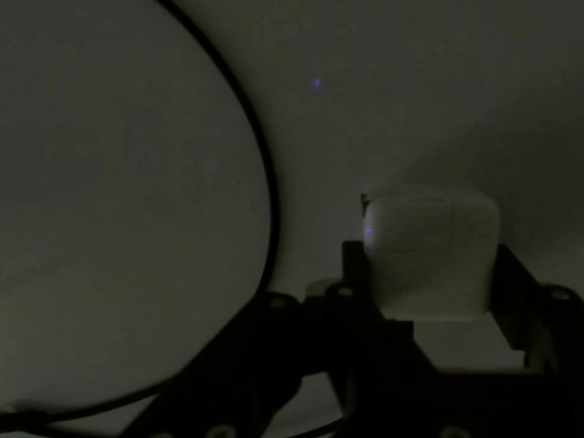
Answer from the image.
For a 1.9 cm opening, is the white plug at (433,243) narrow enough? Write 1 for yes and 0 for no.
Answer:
0
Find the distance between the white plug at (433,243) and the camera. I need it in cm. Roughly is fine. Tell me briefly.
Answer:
The white plug at (433,243) is at a depth of 15 cm.
